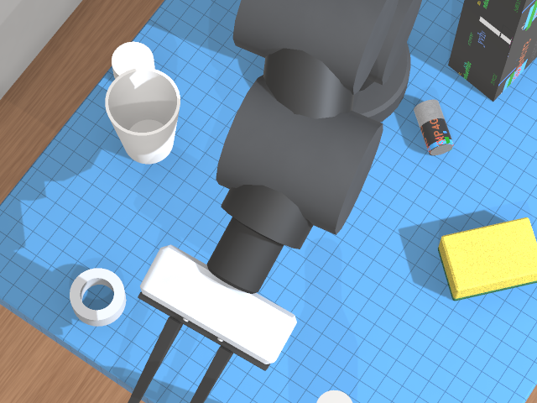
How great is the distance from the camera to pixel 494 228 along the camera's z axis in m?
1.518

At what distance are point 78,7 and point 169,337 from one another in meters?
1.083

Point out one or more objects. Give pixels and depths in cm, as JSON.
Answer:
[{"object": "cup", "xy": [144, 112], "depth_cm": 157.8}, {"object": "battery", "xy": [434, 128], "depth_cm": 156.6}]

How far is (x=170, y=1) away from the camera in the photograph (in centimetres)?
164.5

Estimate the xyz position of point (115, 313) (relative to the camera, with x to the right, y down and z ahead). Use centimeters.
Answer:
(-14.4, 10.5, 150.0)

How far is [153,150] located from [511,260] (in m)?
0.357

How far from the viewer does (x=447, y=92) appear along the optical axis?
1.609 metres

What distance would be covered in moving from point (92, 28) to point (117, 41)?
0.042 meters

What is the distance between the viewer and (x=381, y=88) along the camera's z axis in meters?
1.571

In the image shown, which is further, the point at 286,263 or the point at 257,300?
the point at 286,263

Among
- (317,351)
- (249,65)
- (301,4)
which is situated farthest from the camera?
(249,65)

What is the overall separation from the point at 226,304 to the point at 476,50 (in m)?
0.394

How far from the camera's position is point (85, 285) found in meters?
1.514

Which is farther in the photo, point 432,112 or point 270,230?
point 432,112

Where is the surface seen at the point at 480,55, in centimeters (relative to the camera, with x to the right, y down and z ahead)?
(20.7, -14.2, 155.3)

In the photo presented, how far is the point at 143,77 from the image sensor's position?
152.3 cm

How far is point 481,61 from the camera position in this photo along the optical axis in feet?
5.119

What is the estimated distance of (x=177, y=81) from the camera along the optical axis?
161.0cm
